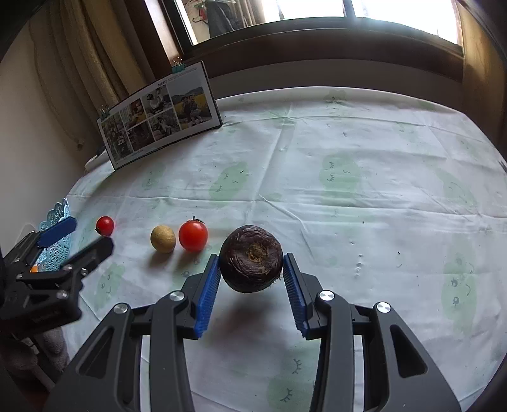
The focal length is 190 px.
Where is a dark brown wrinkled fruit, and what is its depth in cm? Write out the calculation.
Pixel: (250, 254)
Opposite edges: (250, 225), (250, 292)
Size in the image = 292 − 225 = 67 px
Real size ≈ 4.2 cm
Depth = focal length × real size / size in the image = 190 × 4.2 / 67 = 11.9 cm
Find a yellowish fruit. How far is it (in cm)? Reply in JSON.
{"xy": [162, 238], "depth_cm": 16.6}
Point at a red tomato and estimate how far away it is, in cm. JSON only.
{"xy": [104, 228], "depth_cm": 21.3}
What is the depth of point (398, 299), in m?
0.093
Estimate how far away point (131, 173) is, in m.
0.332
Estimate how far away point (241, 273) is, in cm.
10.6
